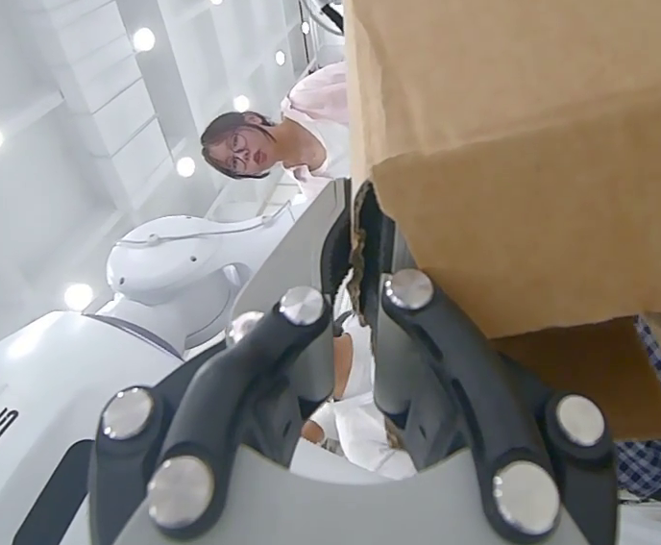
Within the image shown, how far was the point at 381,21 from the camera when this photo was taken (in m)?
0.086

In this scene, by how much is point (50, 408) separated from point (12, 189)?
4.381m

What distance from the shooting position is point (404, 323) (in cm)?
7.9

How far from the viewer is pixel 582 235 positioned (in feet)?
0.252

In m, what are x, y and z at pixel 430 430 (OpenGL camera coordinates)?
(0.016, -0.026, -0.080)

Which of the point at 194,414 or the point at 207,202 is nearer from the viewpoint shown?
the point at 194,414

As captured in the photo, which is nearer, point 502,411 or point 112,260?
point 502,411

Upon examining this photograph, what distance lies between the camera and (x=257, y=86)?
6027 millimetres

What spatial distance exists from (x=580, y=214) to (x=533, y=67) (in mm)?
27

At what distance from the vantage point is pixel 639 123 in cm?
6.3

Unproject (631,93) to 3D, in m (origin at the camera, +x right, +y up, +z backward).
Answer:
(0.047, 0.027, -0.063)

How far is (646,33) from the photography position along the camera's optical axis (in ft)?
0.218

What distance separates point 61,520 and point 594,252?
33.3 cm

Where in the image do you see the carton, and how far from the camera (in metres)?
(587, 102), 0.064 metres

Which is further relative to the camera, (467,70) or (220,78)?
(220,78)

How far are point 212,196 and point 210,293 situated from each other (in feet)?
17.225

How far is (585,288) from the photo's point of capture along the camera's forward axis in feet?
0.275

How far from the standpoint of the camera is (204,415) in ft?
0.235
